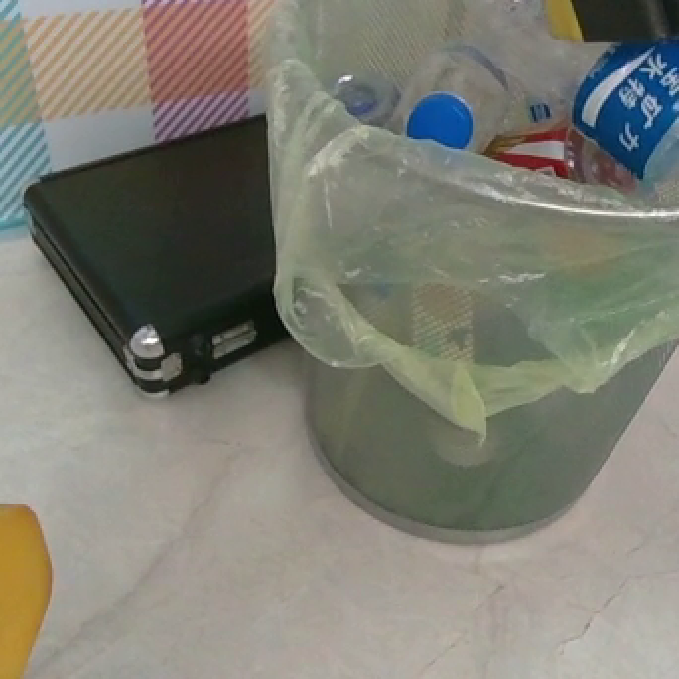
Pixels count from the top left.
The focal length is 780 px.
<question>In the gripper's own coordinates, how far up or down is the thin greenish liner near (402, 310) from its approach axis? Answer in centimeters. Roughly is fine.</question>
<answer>Down 9 centimeters.</answer>
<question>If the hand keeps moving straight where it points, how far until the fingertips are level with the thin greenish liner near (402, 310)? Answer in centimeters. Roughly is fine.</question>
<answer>21 centimeters.</answer>
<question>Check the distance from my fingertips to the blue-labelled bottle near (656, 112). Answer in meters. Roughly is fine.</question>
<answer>0.28 meters.</answer>
